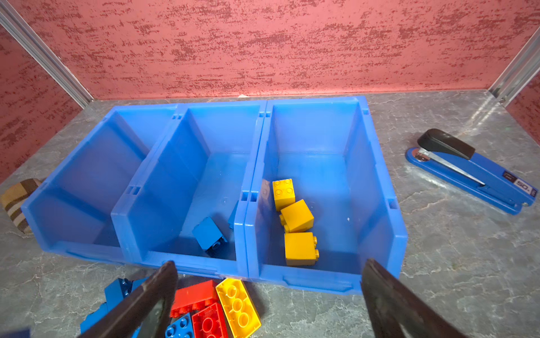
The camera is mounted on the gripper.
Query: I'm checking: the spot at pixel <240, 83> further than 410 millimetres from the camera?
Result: Yes
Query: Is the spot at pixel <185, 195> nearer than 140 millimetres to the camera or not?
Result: No
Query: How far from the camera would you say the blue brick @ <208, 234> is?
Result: 274 millimetres from the camera.
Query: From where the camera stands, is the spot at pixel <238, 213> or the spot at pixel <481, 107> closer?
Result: The nearer one is the spot at pixel <238, 213>.
